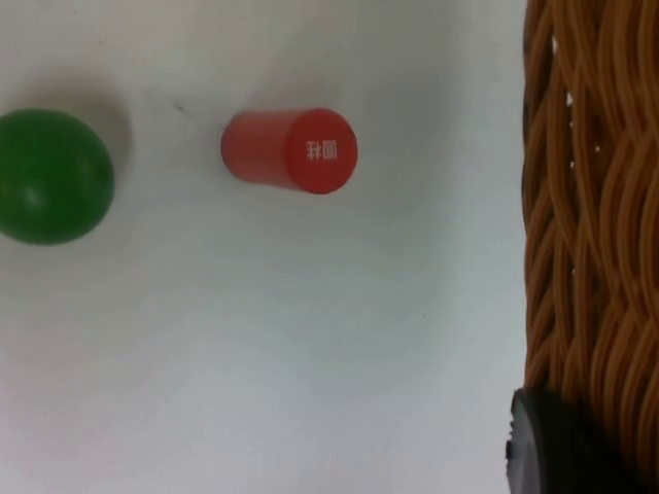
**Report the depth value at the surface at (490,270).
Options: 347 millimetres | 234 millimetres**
347 millimetres

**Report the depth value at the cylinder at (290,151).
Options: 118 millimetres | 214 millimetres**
214 millimetres

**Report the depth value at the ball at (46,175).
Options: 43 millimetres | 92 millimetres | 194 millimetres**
194 millimetres

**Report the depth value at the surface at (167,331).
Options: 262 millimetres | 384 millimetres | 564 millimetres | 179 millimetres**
262 millimetres

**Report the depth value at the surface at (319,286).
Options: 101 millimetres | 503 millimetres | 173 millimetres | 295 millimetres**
295 millimetres

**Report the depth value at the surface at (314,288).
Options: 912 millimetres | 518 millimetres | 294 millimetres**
294 millimetres

